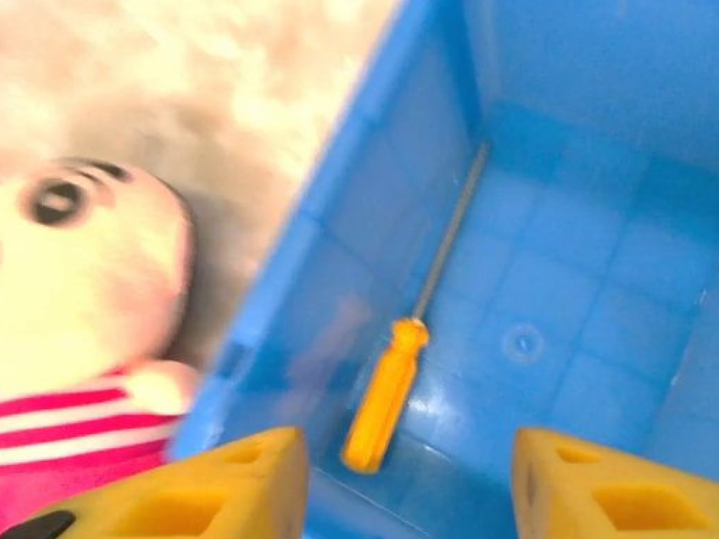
the blue bin at pixel [616, 88] side-to-side offset from the jaws: right by 3 inches
gripper approach offset of the blue bin at pixel [616, 88]: 6 inches
the screwdriver at pixel [390, 384] separation from fingertips: 6 inches
